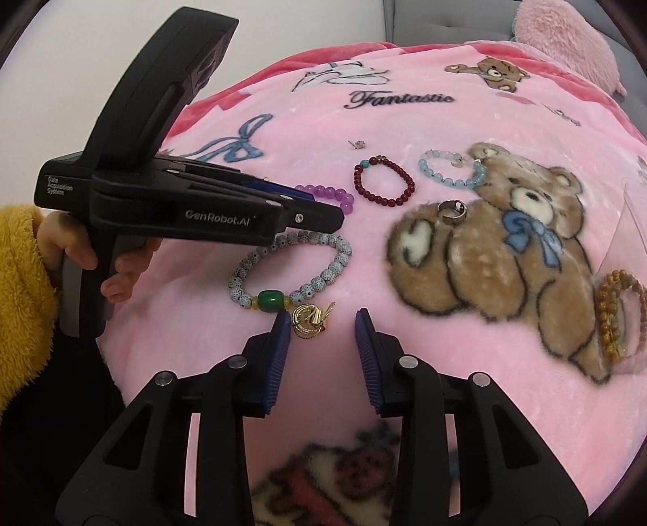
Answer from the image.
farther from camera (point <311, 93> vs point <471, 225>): point <311, 93>
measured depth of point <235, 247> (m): 0.166
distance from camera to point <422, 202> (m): 0.166
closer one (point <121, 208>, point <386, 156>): point <121, 208>
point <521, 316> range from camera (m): 0.097
